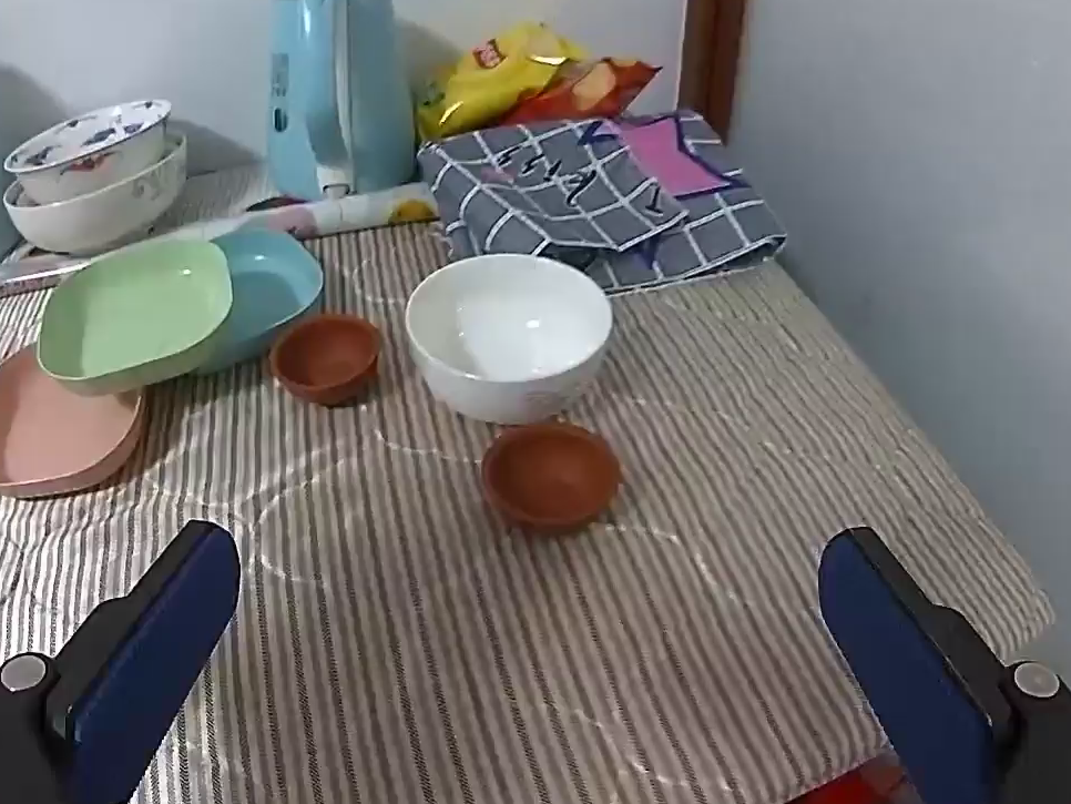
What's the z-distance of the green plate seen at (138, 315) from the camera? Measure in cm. about 43.3 centimetres
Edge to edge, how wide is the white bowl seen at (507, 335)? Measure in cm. about 11.9 centimetres
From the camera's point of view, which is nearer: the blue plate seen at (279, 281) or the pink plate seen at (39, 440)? the pink plate
